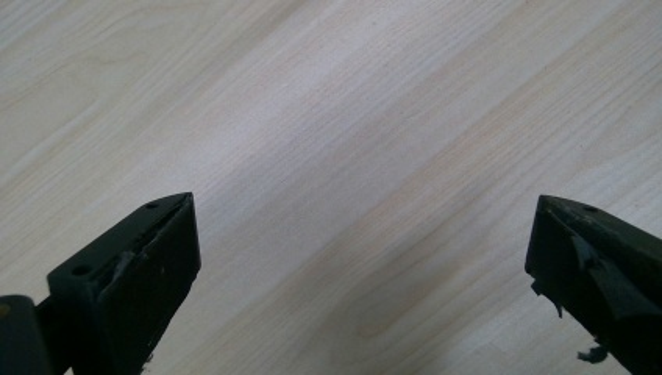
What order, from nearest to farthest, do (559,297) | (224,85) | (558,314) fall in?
(559,297) → (558,314) → (224,85)

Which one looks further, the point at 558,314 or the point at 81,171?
the point at 81,171

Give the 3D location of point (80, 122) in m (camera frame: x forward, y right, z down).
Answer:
(0.162, -0.121, -0.031)

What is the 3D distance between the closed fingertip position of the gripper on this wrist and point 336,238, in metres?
0.03

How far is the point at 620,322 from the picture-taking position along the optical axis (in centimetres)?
6.3

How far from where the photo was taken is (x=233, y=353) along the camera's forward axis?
0.439ft

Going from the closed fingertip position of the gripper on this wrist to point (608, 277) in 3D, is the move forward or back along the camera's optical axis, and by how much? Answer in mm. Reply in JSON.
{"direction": "back", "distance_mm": 48}

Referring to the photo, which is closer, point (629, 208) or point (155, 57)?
point (629, 208)

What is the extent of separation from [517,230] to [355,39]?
10.5 centimetres

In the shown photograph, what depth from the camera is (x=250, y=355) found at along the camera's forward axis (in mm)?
133

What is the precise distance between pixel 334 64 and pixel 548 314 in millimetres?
131

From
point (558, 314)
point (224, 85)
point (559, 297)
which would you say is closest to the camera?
point (559, 297)

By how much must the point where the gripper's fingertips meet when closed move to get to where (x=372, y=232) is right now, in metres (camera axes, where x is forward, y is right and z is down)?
(0.023, 0.007, 0.010)

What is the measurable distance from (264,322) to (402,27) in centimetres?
13.9

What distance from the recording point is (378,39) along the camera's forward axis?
150mm

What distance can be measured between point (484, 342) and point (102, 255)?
12.5 centimetres

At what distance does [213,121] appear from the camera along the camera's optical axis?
15.3cm

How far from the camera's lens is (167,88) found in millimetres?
159

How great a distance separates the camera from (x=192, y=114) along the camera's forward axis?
15.5 cm

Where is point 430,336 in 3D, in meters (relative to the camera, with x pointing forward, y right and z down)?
(0.127, 0.037, 0.056)

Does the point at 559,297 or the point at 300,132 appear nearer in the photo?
the point at 559,297

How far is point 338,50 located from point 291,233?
0.08 metres

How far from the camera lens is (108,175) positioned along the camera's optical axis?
0.508ft

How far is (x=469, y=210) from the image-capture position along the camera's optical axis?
0.13 metres

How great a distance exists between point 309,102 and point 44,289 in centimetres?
14.2

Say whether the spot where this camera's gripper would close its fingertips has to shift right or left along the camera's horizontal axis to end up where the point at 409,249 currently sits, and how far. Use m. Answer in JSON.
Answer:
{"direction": "right", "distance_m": 0.021}

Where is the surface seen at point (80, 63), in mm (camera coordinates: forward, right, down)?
(168, -125, -62)
